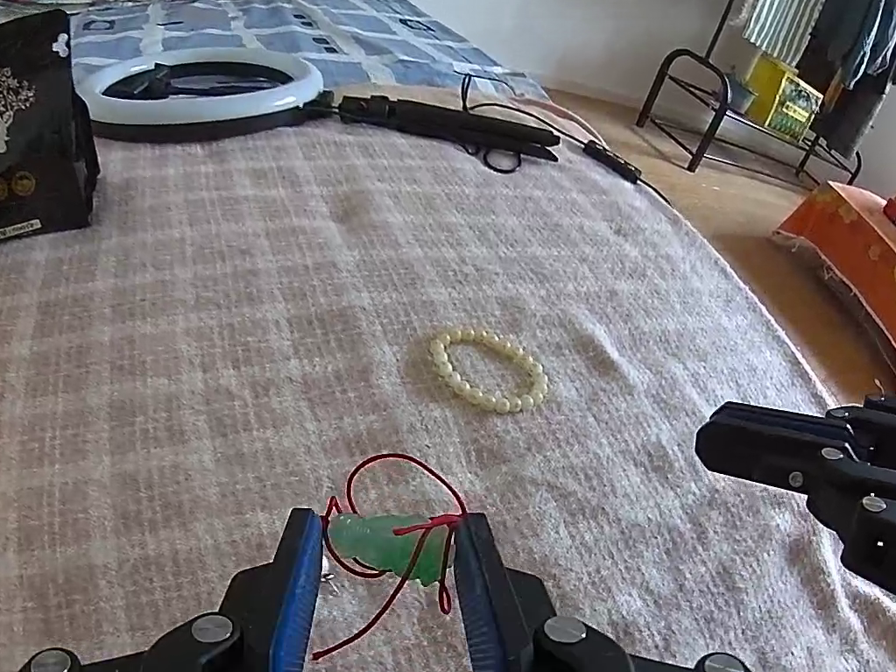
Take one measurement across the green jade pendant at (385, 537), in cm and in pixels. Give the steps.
Actual span ≈ 1.3 cm
Edges: (381, 571), (389, 515)
Span in the image = sqrt((389 - 381)^2 + (571 - 515)^2) = 57 px
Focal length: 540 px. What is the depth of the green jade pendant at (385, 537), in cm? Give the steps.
Distance from the camera = focal length * actual span / span in the image = 540 * 1.3 / 57 = 12.3 cm
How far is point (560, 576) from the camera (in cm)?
22.0
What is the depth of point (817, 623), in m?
0.22
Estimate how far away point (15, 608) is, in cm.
16.4
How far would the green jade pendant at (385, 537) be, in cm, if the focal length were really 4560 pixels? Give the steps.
Distance from the camera = focal length * actual span / span in the image = 4560 * 1.3 / 57 = 104.0 cm
